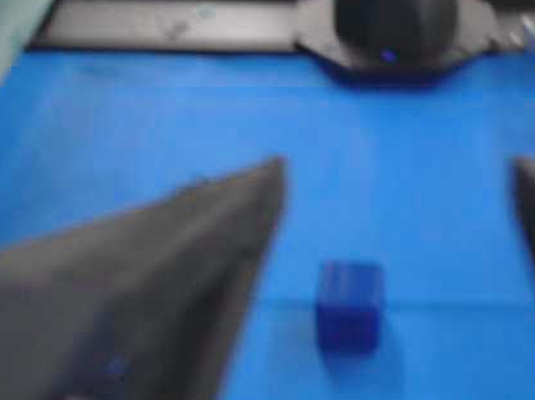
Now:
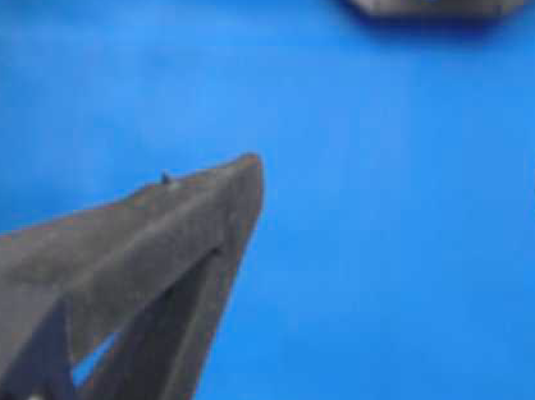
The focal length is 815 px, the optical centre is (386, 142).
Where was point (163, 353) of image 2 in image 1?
on the gripper
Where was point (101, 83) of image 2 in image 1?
[157, 116]
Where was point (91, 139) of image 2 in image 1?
[150, 145]
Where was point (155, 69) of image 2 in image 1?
[195, 108]
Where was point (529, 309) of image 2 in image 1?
[465, 224]
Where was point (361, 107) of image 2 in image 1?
[343, 125]
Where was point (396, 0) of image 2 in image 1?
[367, 63]
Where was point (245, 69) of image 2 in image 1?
[260, 107]
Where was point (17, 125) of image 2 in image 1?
[96, 138]
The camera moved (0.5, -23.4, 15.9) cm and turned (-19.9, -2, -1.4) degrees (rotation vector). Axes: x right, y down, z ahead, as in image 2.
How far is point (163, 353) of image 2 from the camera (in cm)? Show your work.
In image 1: it moves with the camera, so can't triangulate
Estimated depth ≈ 13.0 cm
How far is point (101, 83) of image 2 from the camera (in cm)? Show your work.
In image 1: (157, 116)
Lens distortion: small
Without the rotation = (157, 116) rotated by (19.9, 2, 1.4) degrees = (176, -187)
Shift in y = -187 - 83 = -270 px
Pixels from centre = -187 - 142 = -329 px
Depth = (focal length · move down - pixels from centre · move ahead) / shift = (815 · (-23.4) - (-329) · 15.9) / (-270) = (-19071 - (-5231.1)) / (-270) = -13839.9 / (-270) = 51.3 cm
